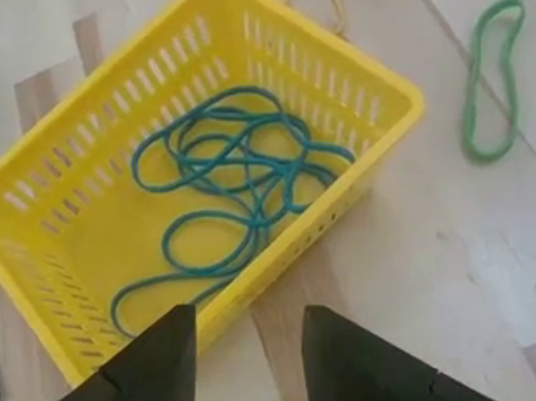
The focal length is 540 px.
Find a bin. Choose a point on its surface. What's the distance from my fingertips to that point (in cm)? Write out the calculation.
Where the fingertips would meet: pixel (251, 325), depth ~ 10.9 cm
Bin: pixel (190, 202), depth ~ 25.1 cm
Forward = object depth - fingertip depth = 25.1 - 10.9 = 14.2 cm
Right of the fingertips ~ -1.5 cm
Down from the fingertips ~ -3.3 cm
Total distance = sqrt(forward**2 + right**2 + down**2) = sqrt(14.2**2 + (-1.5)**2 + (-3.3)**2) = 14.7 cm
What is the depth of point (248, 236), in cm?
23.5
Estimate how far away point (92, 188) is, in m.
0.257
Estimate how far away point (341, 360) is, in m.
0.084
